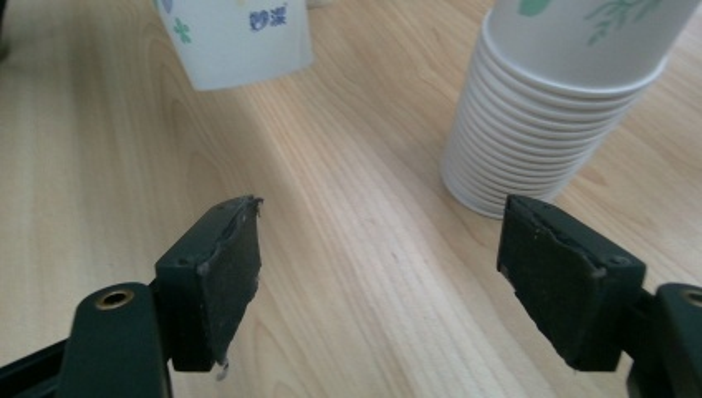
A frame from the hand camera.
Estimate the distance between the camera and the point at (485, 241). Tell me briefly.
Somewhere near 8.1 in.
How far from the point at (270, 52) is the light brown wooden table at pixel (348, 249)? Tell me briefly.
Estimated: 4.4 in.
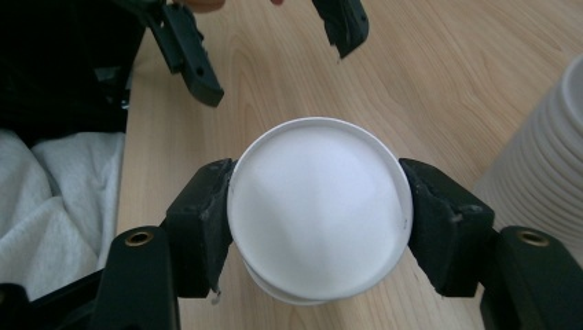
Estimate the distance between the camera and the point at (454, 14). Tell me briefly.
Somewhere near 12.0 in.
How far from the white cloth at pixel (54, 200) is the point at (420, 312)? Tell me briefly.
Estimated: 11.0 in.
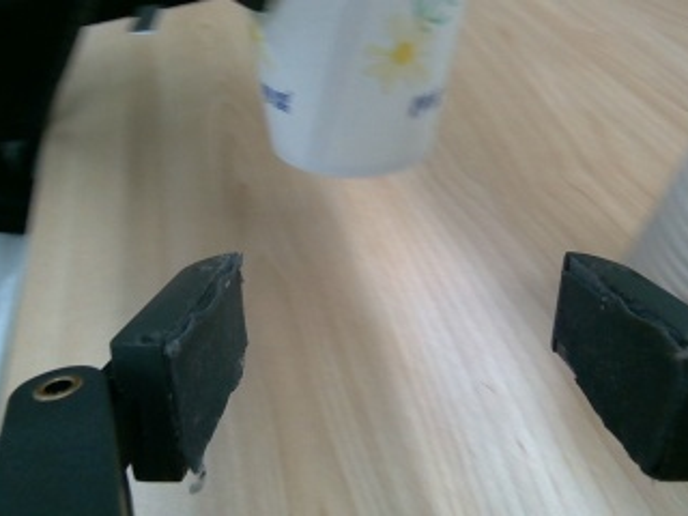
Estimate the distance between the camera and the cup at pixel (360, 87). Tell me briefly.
Somewhere near 4.9 in.
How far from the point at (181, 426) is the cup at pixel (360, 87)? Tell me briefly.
Estimated: 3.7 in.
